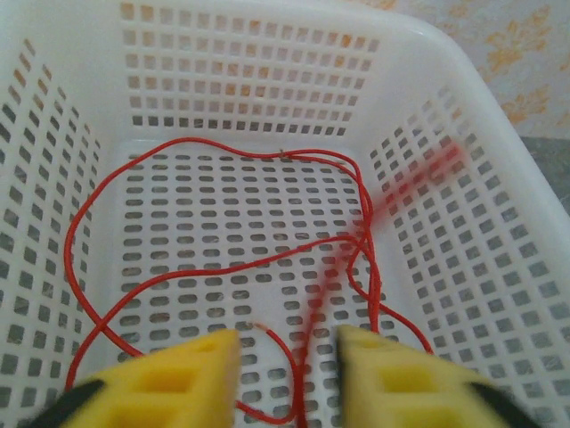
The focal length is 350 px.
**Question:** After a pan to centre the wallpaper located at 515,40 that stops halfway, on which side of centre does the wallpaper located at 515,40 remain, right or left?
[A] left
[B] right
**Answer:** B

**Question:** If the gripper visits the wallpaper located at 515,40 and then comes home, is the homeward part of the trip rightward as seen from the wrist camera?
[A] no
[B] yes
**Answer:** A

